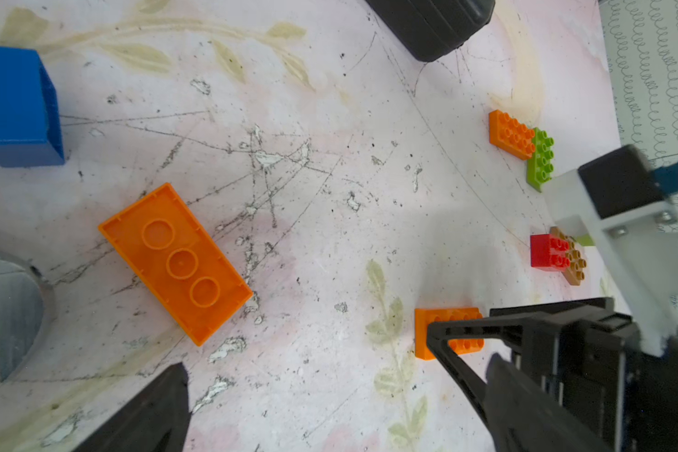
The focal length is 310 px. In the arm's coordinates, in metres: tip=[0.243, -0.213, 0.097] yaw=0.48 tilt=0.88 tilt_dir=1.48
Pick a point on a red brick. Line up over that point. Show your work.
Red brick: pixel (546, 252)
Spot straight below the gripper: (253, 341)
Gap right in the image: about 0.296 m
Gap up in the image: about 0.057 m
Image right, in the arm's axes = (cos(yaw), sin(yaw)) = (cos(0.48), sin(0.48)) = (0.887, 0.462)
Image up, in the arm's axes = (-sin(yaw), cos(yaw)) = (-0.462, 0.887)
Move = gap right * image right + gap up * image up = 0.296 * (0.887, 0.462) + 0.057 * (-0.462, 0.887) = (0.236, 0.187) m
New position = tip + move = (0.243, -0.213) + (0.236, 0.187) = (0.479, -0.026) m
Distance to move = sqrt(0.236^2 + 0.187^2) = 0.301 m
Already lined up (within 0.02 m)? 0.301 >= 0.02, so no
